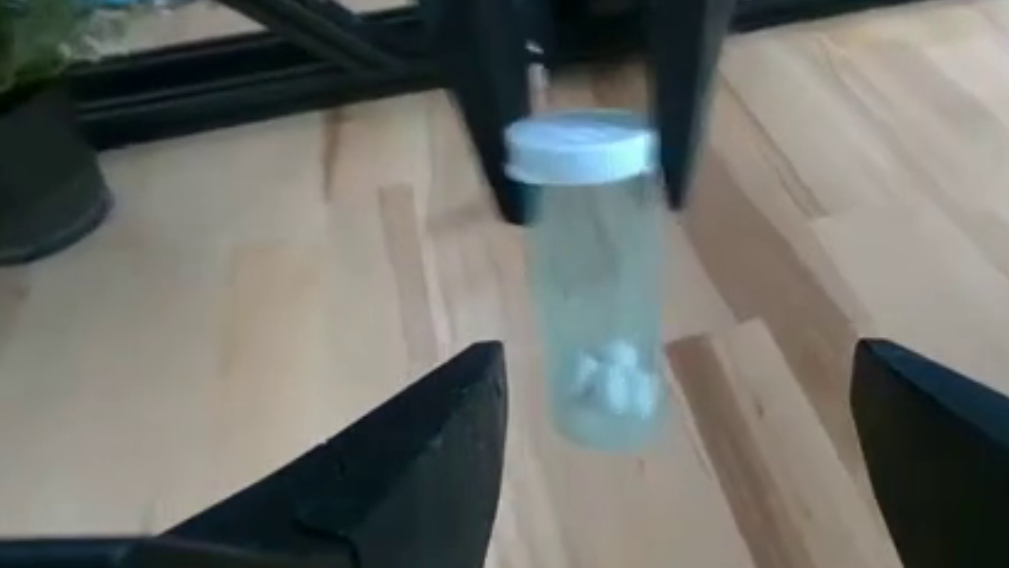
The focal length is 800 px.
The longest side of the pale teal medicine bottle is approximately seven centimetres.
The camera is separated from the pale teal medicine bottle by fifteen centimetres.
